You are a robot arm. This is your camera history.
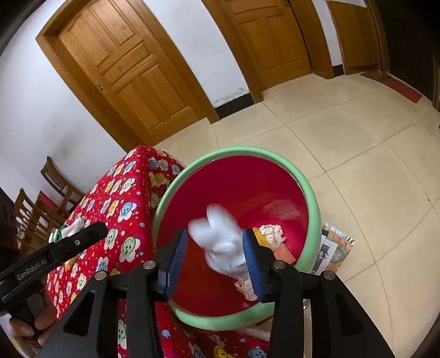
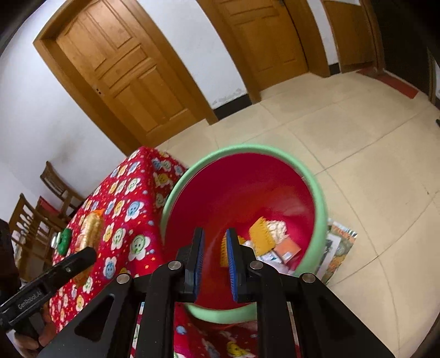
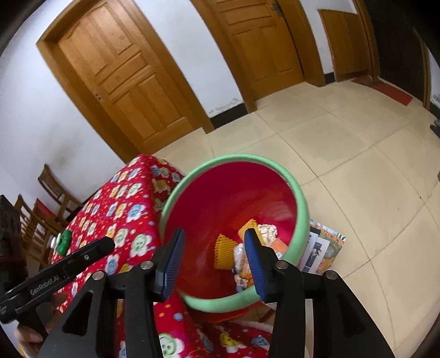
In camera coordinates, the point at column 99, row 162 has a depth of 1.54 m.
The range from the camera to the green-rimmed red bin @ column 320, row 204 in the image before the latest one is 0.15 m.
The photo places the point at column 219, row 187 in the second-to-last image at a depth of 0.32 m.
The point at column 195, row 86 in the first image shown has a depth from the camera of 1.21 m.
